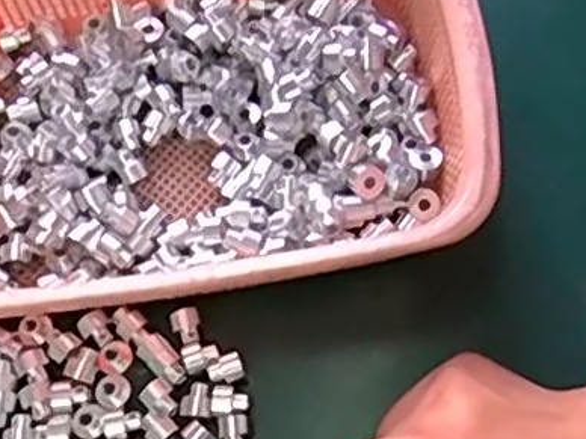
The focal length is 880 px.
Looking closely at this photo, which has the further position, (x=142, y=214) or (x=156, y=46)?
(x=156, y=46)

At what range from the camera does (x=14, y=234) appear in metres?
0.464

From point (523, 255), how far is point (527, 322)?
0.116 ft

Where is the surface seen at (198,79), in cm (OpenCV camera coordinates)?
(-5.1, -7.7, 49.0)

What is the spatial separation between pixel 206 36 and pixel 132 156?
0.075 metres

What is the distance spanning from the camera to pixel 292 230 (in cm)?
44.2

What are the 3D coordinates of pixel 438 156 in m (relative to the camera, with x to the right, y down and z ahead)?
(0.076, -0.033, 0.449)

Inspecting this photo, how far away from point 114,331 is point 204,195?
0.279 feet

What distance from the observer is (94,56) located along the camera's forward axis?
49.8 centimetres

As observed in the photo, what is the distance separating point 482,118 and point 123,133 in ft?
0.644

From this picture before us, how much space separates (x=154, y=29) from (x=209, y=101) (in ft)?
0.185

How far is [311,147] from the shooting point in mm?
468

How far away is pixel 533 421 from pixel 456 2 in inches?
8.12

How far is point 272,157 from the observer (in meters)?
0.468

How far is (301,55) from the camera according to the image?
468 mm

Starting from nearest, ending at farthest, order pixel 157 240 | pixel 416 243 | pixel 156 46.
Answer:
1. pixel 416 243
2. pixel 157 240
3. pixel 156 46

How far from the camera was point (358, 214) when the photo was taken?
17.35 inches

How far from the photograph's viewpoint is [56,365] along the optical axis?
442 mm

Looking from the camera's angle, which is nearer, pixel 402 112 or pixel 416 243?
pixel 416 243

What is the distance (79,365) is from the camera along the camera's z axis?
0.440 m

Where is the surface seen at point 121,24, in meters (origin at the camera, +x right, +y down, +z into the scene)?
(-0.094, -0.107, 0.497)

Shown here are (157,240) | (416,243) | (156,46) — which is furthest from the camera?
(156,46)

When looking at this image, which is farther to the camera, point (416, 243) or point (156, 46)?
point (156, 46)
